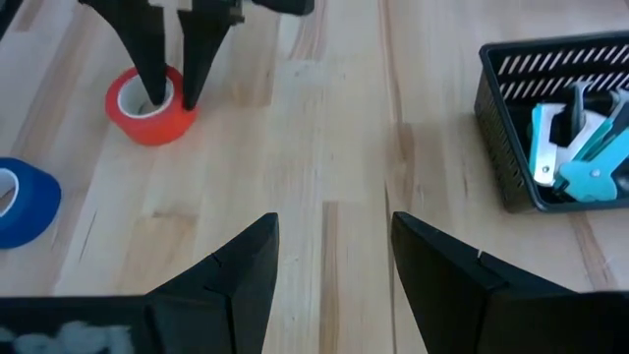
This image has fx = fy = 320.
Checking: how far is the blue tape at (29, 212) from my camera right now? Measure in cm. 21 centimeters from the camera.
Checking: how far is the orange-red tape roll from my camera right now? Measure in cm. 24 centimeters from the camera.
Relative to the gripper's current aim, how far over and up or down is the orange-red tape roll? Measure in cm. Go 13 centimeters left and 0 centimeters up.
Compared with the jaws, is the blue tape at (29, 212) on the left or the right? Left, as far as I can tell.
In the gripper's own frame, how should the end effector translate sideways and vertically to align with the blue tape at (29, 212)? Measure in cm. It's 20 centimeters left and 4 centimeters down in the gripper's frame.
